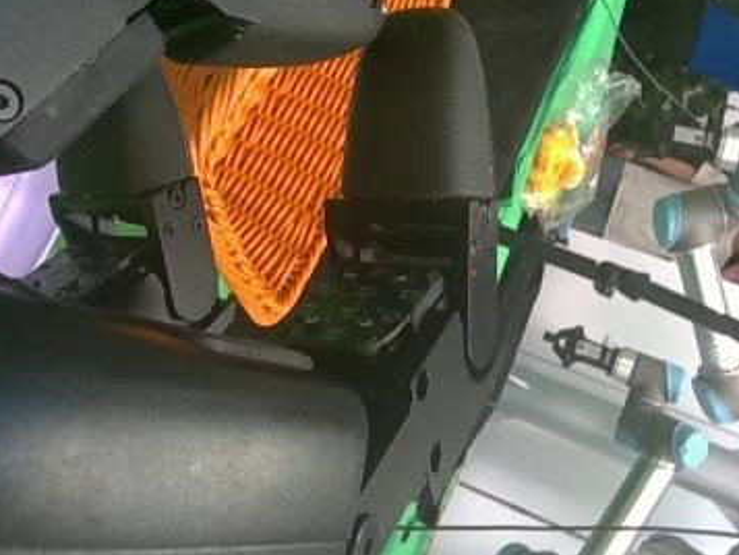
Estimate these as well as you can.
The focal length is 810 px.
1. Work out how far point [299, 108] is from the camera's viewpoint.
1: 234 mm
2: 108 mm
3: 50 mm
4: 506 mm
4
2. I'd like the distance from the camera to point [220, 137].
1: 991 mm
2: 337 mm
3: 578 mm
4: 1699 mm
2
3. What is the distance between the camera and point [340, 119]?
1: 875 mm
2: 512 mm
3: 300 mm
2
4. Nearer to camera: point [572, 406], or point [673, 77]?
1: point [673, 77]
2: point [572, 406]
2
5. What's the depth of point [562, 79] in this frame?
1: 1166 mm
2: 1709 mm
1
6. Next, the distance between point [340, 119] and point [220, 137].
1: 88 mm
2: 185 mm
2
